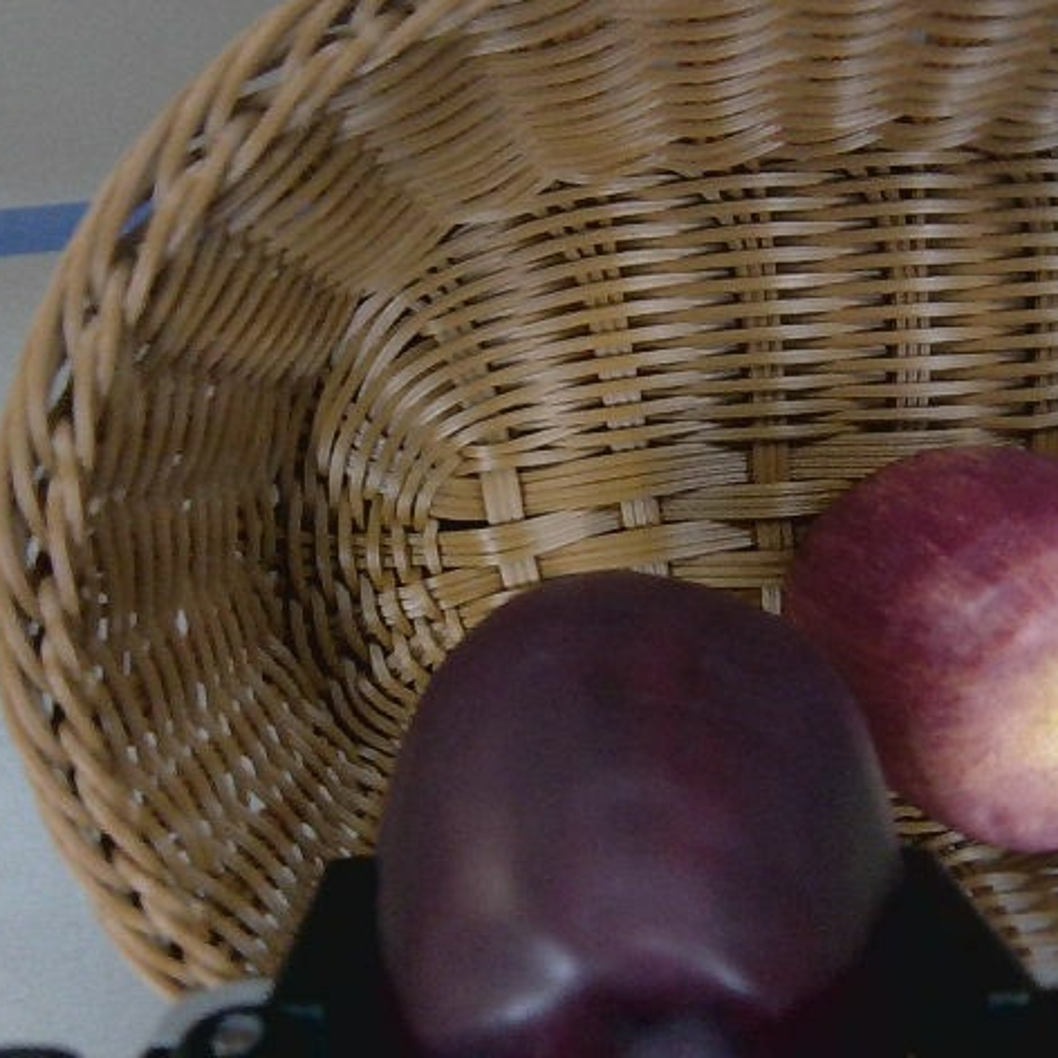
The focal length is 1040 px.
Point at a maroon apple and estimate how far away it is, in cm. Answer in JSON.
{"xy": [642, 857], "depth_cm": 10.5}
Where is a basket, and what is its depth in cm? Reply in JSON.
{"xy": [483, 294], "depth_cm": 23.7}
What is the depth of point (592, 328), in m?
0.237
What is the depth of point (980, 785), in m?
0.193
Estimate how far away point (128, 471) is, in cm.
19.3
